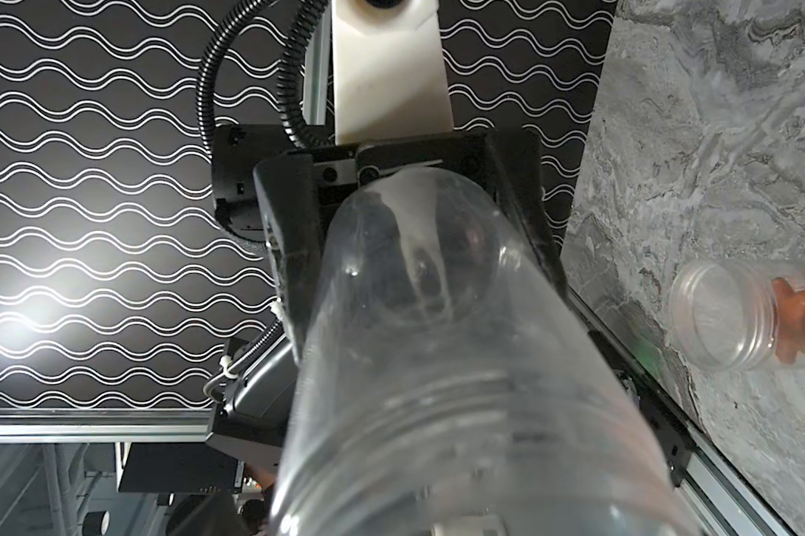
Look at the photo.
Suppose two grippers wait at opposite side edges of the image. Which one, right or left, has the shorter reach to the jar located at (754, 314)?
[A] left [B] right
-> B
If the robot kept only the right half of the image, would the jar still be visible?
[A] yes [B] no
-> A
